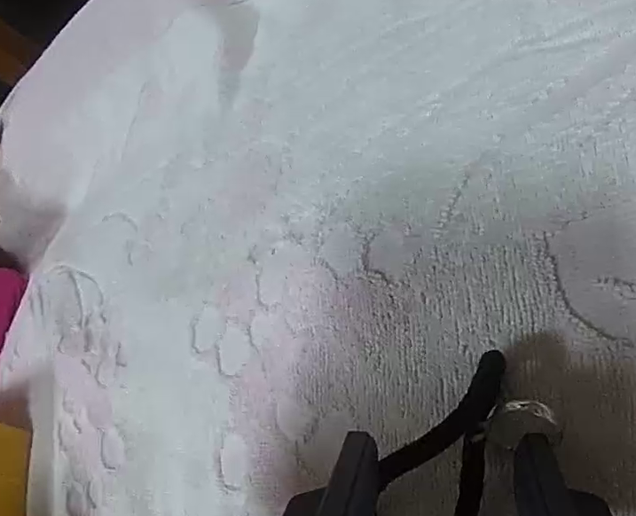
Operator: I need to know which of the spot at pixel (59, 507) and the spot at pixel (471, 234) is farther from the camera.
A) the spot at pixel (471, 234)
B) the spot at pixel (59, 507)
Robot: B) the spot at pixel (59, 507)
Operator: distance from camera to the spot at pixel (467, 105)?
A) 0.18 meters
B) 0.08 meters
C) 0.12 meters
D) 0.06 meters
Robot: A) 0.18 meters
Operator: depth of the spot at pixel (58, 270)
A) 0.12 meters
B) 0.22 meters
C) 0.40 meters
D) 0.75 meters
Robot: C) 0.40 meters
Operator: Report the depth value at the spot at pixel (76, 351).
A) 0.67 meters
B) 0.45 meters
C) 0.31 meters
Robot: C) 0.31 meters
